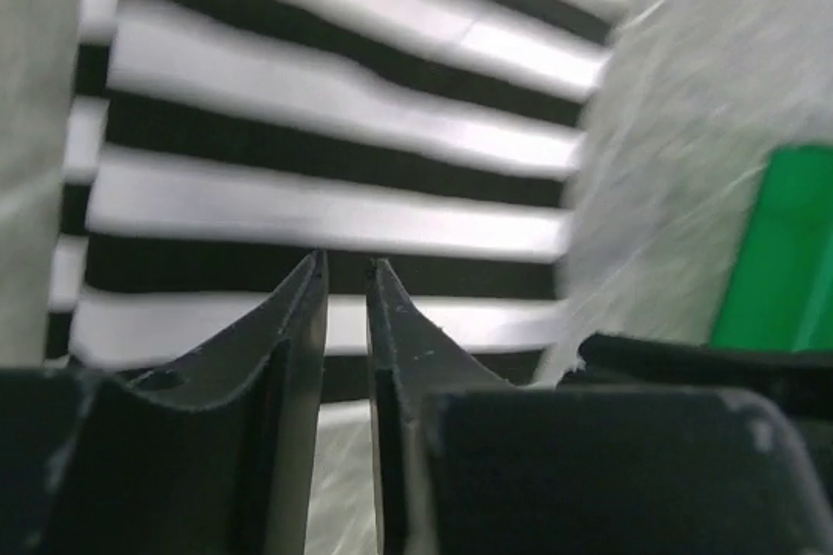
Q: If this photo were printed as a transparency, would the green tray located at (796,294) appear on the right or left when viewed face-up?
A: right
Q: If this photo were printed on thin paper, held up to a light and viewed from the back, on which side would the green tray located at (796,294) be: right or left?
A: left
